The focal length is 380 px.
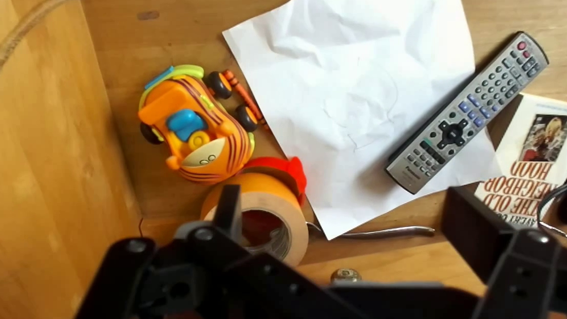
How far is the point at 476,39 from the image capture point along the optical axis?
38.4cm

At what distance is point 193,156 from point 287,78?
12.4 cm

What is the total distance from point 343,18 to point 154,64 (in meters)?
0.187

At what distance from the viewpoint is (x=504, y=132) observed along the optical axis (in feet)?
1.375

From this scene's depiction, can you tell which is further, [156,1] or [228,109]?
[228,109]

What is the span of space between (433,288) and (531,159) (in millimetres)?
419

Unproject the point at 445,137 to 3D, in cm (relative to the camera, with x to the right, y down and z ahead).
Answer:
(17.1, -2.3, 40.7)

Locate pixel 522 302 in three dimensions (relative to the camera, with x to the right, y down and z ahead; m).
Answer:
(0.051, 0.031, 0.083)

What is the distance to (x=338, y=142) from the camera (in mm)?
412

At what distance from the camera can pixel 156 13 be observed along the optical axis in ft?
1.125

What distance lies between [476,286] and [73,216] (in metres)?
0.531

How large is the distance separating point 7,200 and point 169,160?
14.5 centimetres

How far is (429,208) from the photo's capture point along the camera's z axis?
1.574 feet

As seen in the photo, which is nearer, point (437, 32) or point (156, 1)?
point (156, 1)

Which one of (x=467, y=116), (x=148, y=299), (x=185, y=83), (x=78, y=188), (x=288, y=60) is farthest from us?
(x=467, y=116)

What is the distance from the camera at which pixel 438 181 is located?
1.473 ft

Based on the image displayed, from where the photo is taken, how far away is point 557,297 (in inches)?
4.65

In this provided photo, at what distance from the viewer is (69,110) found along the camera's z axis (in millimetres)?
294

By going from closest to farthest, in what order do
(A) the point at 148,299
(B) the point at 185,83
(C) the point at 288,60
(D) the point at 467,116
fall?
(A) the point at 148,299
(B) the point at 185,83
(C) the point at 288,60
(D) the point at 467,116

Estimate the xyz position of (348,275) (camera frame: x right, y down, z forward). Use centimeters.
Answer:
(8.8, 15.8, 51.6)

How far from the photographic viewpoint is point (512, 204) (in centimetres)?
46.3

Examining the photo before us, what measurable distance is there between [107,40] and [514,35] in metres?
0.399

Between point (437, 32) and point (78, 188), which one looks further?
point (437, 32)
